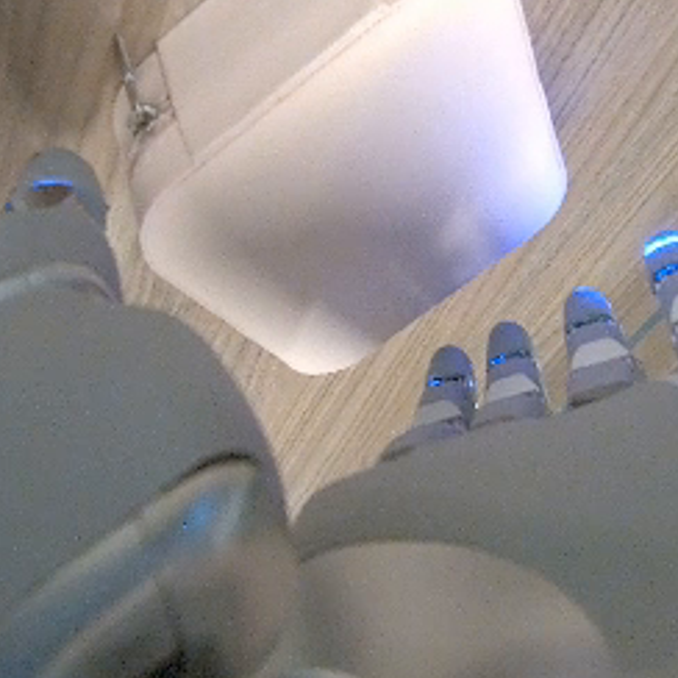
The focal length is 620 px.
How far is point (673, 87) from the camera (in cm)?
25.7
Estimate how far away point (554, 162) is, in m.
0.169
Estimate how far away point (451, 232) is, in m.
0.164
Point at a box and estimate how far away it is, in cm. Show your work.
Pixel: (345, 123)
Edge pixels: (151, 267), (522, 3)
Size in the image = sqrt((522 - 151)^2 + (267 - 3)^2) = 455 px
Real size: about 9.9 cm
Distance = focal length * real size / size in the image = 620 * 9.9 / 455 = 13.5 cm
